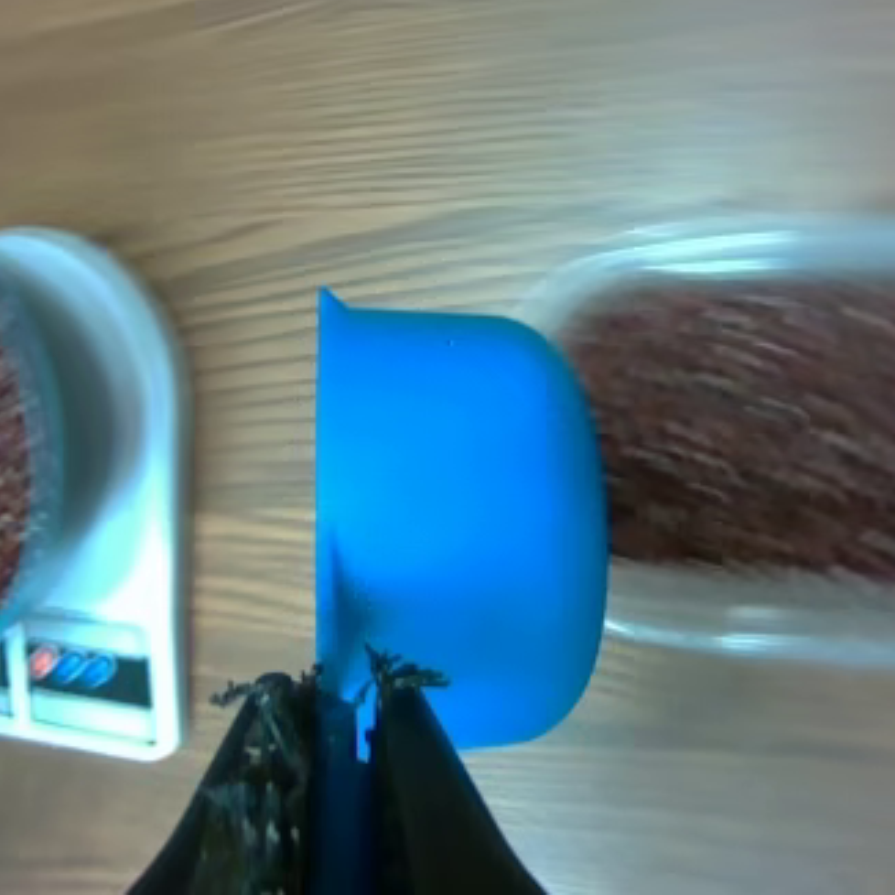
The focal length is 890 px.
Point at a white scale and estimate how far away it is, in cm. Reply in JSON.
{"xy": [75, 687], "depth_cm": 38.4}
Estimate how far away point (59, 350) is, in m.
0.310
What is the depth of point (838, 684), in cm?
30.3
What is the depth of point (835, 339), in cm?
29.9
